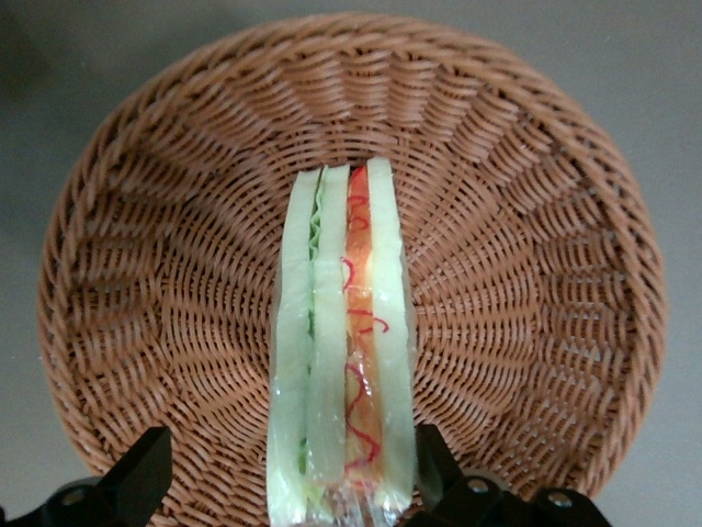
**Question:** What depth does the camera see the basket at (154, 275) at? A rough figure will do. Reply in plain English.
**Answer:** 23 cm.

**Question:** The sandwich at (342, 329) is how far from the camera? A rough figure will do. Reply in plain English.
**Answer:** Maybe 15 cm.

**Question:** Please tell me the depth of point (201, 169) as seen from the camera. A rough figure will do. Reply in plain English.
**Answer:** About 22 cm.

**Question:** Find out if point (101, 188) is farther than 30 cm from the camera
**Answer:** no

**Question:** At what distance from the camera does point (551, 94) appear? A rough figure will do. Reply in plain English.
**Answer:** Approximately 17 cm.

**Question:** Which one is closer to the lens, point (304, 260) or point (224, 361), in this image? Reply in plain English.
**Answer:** The nearer one is point (304, 260).

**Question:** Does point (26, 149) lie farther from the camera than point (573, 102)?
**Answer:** yes

